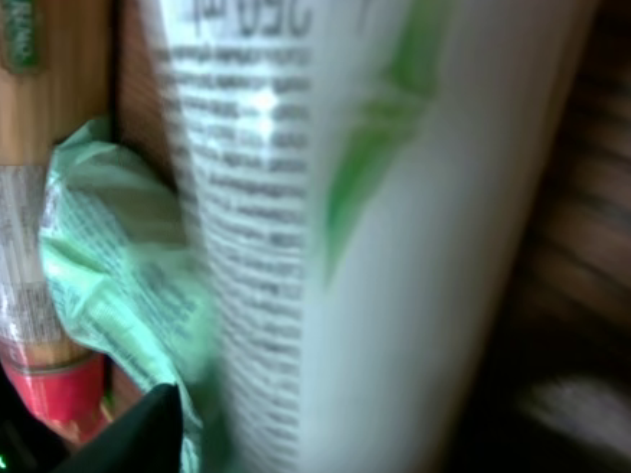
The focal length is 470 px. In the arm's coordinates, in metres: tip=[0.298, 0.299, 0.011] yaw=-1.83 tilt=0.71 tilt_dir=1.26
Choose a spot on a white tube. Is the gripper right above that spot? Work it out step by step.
White tube: at (365, 94)
Where the gripper would land: (294, 410)
Offset right in the picture ≈ 0.020 m
Offset up in the picture ≈ 0.063 m
Picture right, in the arm's axes = (cos(yaw), sin(yaw)) = (cos(-1.83), sin(-1.83)) = (-0.256, -0.967)
Picture up, in the arm's axes = (-sin(yaw), cos(yaw)) = (0.967, -0.256)
Move = offset right × picture right + offset up × picture up = 0.020 × (-0.256, -0.967) + 0.063 × (0.967, -0.256) = (0.056, -0.035) m
Goal = tip + move = (0.298, 0.299) + (0.056, -0.035) = (0.354, 0.264) m
Distance to move = √(0.056² + (-0.035)²) = 0.066 m
Lined up (within 0.02 m)? 0.066 ≥ 0.02, so no
